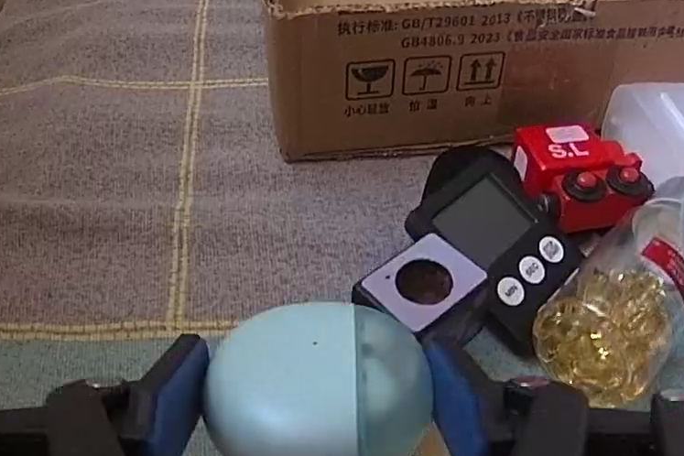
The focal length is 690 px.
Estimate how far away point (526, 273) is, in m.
0.245
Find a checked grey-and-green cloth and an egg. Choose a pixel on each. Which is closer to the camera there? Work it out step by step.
Checked grey-and-green cloth: pixel (105, 199), depth ≈ 29.1 cm
Egg: pixel (319, 394), depth ≈ 13.0 cm
Depths: 13.0 < 29.1
Closer to the camera: egg
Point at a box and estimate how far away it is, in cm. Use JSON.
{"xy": [410, 17], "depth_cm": 26.1}
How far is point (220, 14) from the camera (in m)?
0.401
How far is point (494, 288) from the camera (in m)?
0.239
